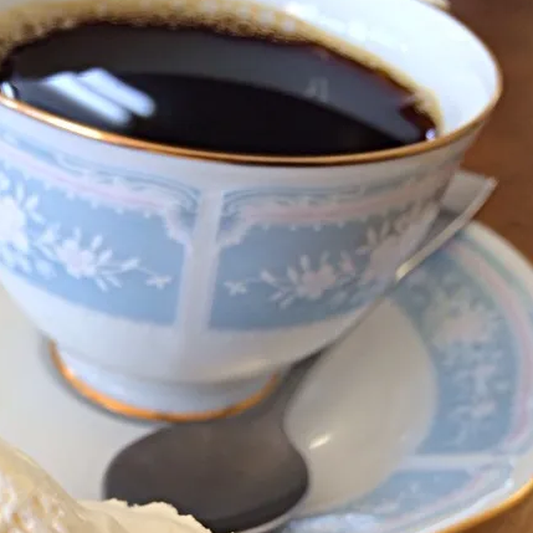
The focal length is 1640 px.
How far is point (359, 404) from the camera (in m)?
0.303
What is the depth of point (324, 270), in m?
0.271
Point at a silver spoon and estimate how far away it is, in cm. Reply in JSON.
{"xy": [257, 437], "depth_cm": 28.9}
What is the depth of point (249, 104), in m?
0.287
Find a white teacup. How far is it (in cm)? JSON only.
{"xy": [194, 219], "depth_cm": 26.1}
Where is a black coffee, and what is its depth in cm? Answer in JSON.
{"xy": [211, 90], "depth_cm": 29.0}
